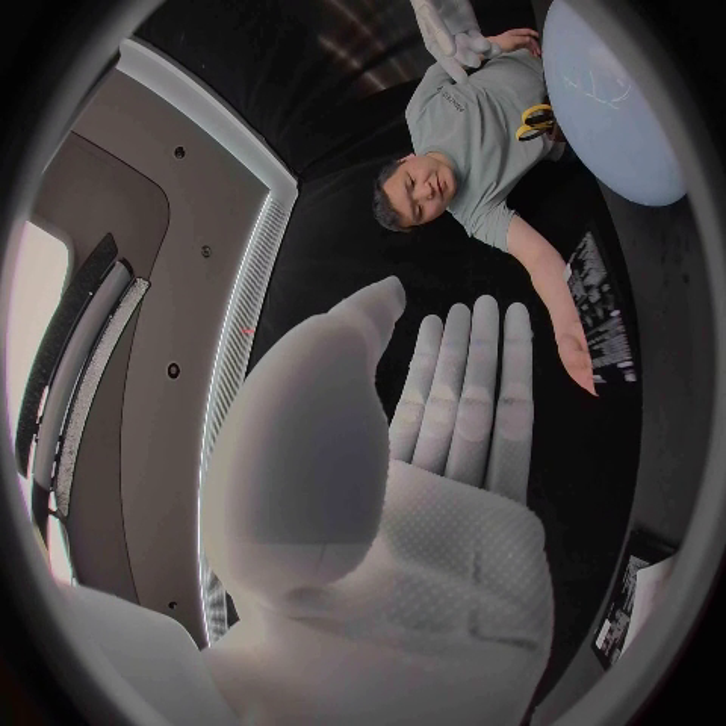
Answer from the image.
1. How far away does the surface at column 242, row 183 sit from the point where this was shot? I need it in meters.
Approximately 1.103 meters.
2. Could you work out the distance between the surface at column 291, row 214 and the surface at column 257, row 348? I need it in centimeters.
Roughly 95.2 centimeters.
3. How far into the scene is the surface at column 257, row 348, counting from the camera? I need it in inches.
I'd estimate 52.3 inches.
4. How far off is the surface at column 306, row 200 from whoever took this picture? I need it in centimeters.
137.7 centimeters.
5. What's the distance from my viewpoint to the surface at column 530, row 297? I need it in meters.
Estimated at 0.488 meters.
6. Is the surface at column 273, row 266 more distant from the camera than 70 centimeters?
yes
